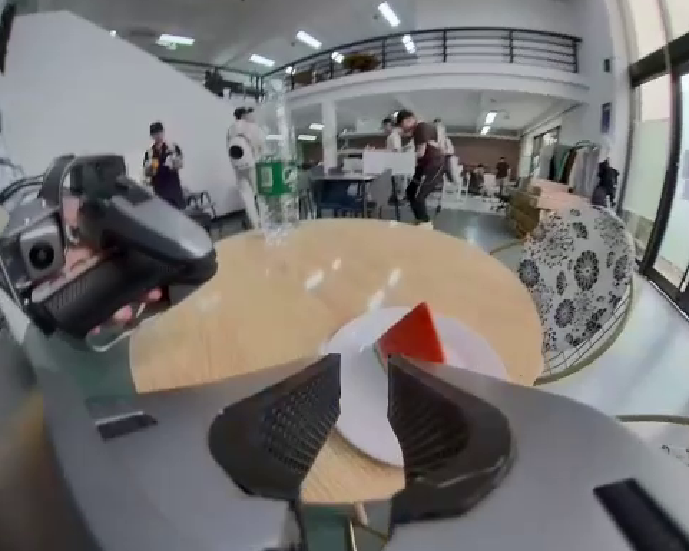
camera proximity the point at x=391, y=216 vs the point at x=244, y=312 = point at x=244, y=312
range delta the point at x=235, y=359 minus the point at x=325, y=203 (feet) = -7
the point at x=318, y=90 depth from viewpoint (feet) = 12
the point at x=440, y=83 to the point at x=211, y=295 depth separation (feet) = 8
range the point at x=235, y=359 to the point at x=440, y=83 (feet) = 15
